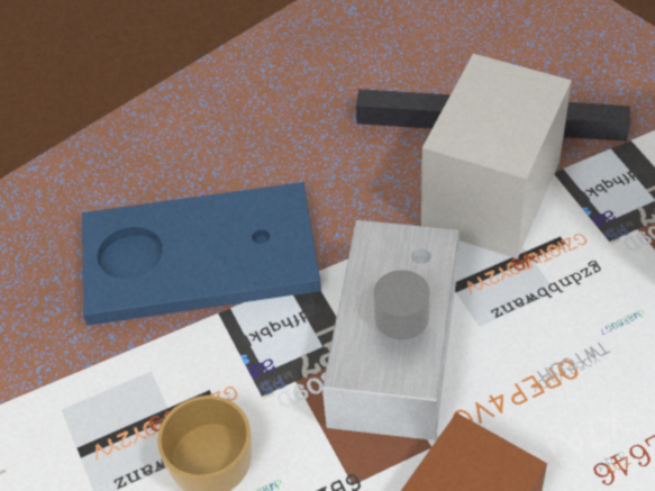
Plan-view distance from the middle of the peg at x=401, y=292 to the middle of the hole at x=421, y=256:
1.2 inches
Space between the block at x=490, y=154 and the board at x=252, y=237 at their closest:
1.9 inches
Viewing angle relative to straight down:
38°
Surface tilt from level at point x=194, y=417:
84°
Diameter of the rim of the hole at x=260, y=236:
0.3 inches
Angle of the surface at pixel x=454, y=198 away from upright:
0°
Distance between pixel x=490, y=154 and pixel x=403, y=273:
2.6 inches
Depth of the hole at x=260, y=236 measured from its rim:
0.2 inches
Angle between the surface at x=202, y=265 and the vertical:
90°
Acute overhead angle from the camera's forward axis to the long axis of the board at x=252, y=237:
86°
